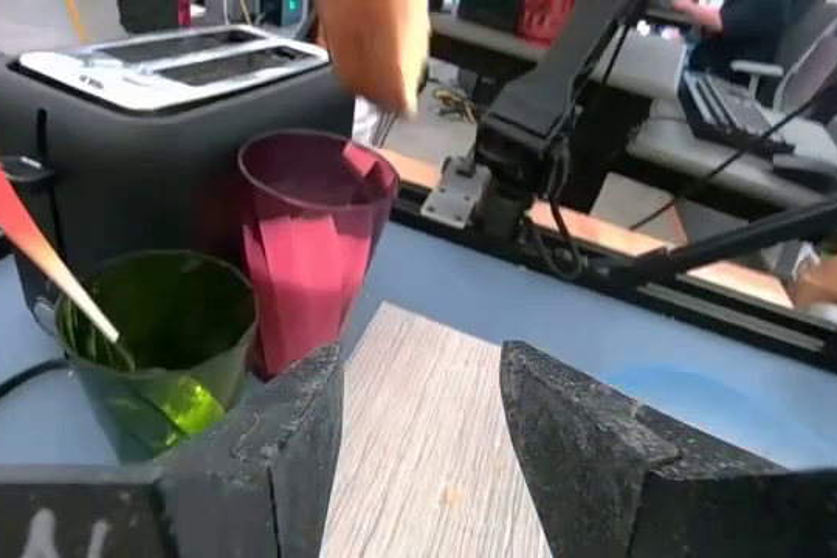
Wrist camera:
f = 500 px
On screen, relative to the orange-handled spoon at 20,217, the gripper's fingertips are lower.
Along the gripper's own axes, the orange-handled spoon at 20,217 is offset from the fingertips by 162mm to the left, 10mm up and 109mm forward.
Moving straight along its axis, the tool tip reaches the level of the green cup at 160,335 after 157mm.
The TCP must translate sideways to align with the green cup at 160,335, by 134mm to the left.
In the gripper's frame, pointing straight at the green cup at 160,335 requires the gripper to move down.
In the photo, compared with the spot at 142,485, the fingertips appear higher.
